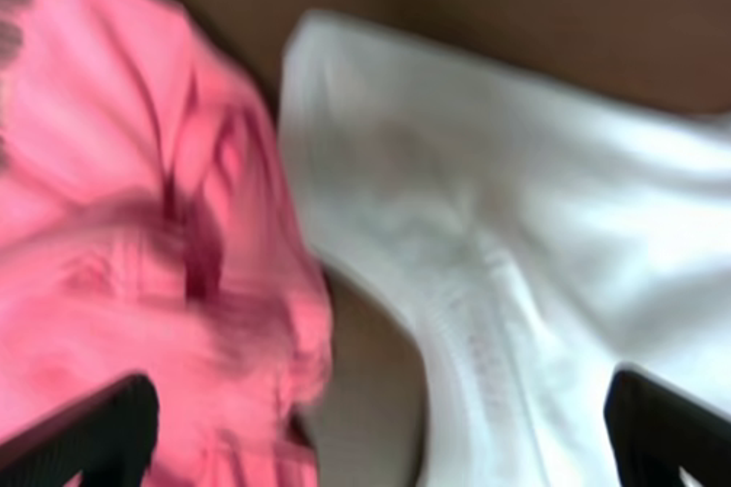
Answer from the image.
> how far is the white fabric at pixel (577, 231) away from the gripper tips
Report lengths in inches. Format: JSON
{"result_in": 6.0}
